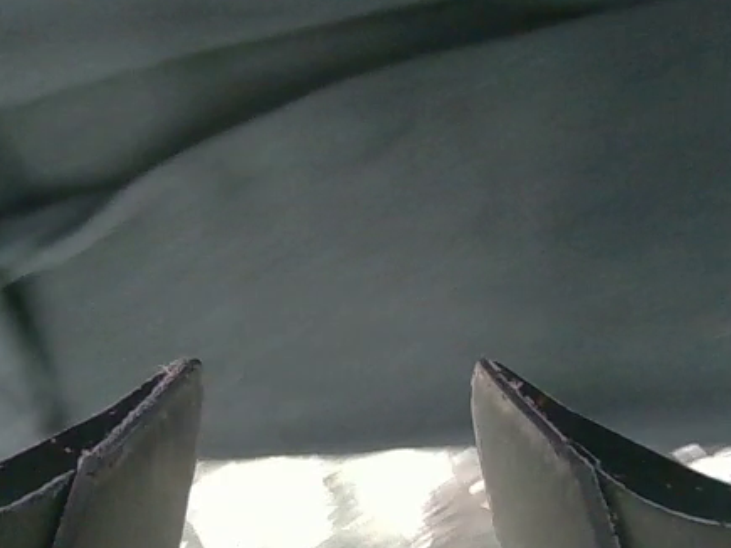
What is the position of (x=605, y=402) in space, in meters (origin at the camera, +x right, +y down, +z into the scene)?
(0.072, 0.039, 0.198)

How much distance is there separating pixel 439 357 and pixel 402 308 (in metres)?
0.021

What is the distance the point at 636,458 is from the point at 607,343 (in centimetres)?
10.0

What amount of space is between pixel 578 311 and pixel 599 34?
0.244ft

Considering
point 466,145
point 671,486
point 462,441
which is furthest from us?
point 462,441

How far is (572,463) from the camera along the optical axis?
0.089m

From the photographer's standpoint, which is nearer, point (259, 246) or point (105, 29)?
point (105, 29)

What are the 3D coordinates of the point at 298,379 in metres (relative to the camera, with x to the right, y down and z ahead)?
(-0.023, 0.035, 0.218)

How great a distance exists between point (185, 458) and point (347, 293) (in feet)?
0.249

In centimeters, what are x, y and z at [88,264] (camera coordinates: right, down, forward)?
(-8.8, -0.3, 20.5)

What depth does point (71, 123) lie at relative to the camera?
17.3 centimetres

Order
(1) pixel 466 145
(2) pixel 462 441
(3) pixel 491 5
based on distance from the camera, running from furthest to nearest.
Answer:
(2) pixel 462 441
(1) pixel 466 145
(3) pixel 491 5

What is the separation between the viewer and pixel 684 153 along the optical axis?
15.1 cm

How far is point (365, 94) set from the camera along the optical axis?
156 millimetres

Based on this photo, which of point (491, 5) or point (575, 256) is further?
point (575, 256)

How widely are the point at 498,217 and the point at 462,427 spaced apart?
8.1 centimetres

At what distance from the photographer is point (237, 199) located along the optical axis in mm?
181

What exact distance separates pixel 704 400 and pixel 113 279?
7.20 inches

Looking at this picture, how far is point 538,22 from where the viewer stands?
13.9cm

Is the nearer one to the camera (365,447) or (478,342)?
(478,342)

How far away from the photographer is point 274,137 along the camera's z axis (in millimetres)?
167

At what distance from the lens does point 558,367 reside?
19.4 cm

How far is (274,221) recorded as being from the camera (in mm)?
183
